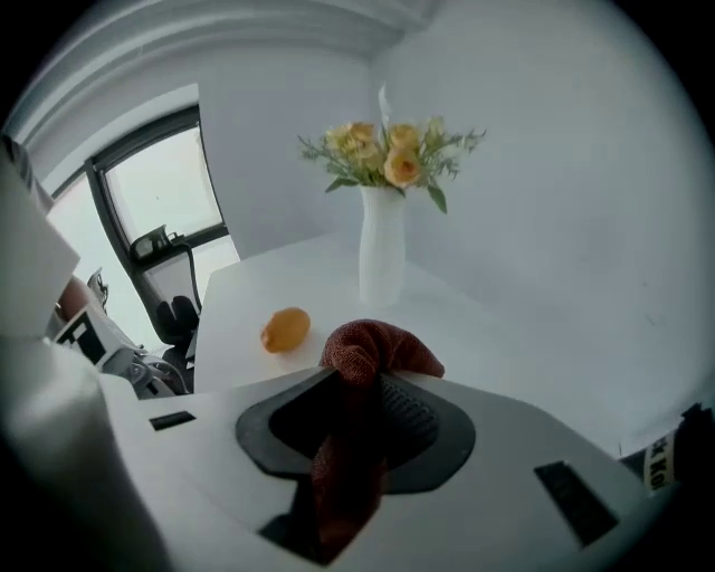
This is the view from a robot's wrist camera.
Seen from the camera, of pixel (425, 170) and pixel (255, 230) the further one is pixel (255, 230).
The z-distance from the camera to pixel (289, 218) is 95.1 cm.
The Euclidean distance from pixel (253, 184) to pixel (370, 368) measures 106.6 cm.
